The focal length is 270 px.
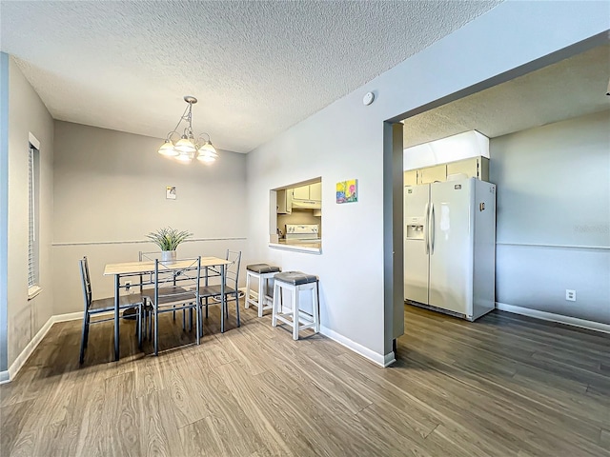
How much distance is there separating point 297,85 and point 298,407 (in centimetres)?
259

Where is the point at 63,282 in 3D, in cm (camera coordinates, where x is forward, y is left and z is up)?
(334, 303, -67)

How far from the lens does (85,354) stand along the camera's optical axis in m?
2.45

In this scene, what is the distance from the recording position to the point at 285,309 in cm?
359

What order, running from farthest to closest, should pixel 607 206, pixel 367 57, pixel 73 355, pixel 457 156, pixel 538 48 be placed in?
pixel 457 156 > pixel 607 206 > pixel 73 355 > pixel 367 57 > pixel 538 48

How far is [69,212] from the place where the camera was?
3.36m

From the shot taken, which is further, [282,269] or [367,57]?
[282,269]

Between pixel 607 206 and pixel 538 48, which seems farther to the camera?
pixel 607 206

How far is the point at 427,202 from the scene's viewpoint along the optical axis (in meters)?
3.70

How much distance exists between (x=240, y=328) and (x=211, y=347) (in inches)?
19.6

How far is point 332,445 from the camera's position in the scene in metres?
1.43

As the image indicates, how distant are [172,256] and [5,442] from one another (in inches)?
72.8

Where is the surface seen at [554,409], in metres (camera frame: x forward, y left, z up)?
(1.69, -1.58, -1.15)

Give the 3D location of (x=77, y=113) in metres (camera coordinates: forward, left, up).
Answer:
(3.09, 2.64, 1.33)

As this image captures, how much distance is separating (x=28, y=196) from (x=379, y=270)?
324cm

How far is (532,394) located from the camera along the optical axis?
72.5 inches

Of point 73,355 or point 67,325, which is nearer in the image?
point 73,355

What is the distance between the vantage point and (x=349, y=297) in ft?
8.52

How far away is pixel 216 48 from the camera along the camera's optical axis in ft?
6.34

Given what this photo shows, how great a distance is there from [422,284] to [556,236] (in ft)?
5.52

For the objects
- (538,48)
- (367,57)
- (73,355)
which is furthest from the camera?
(73,355)

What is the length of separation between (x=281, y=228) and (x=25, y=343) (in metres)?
3.50

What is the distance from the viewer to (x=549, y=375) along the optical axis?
2080mm
